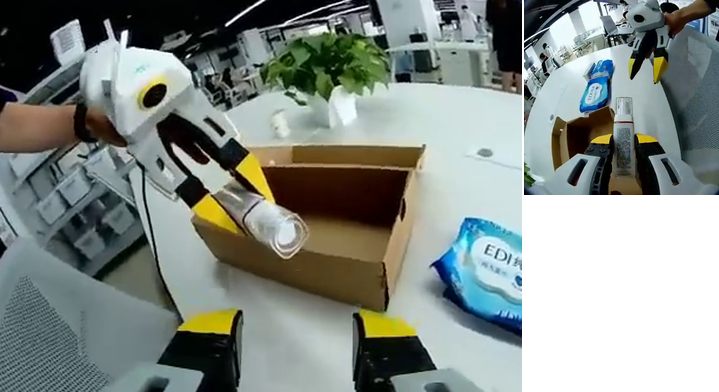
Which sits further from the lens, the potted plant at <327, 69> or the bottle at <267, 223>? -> The potted plant
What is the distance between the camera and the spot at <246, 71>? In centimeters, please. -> Around 526.3 cm
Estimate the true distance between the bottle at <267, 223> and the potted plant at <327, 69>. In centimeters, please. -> Around 57.9 cm
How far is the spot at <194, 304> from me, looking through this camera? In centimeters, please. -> Around 35.2 cm
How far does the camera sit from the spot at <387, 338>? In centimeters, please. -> Around 6.8 cm
